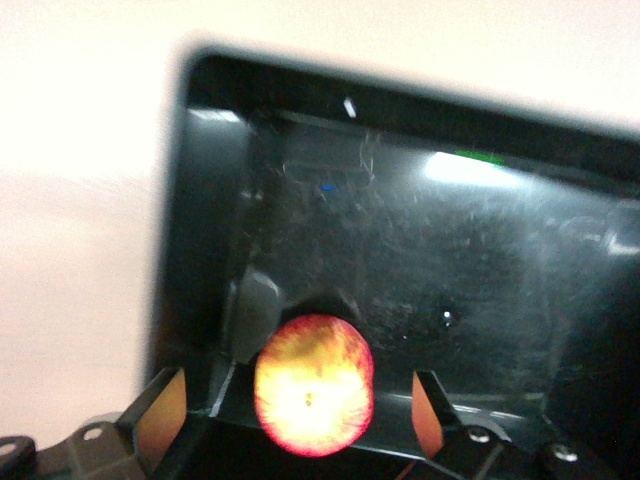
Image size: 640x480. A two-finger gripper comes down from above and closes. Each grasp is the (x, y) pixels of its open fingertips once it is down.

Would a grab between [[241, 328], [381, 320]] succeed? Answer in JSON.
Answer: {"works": false, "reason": "slips"}

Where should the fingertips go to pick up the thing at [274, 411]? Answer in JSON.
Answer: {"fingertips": [[239, 367], [387, 388]]}

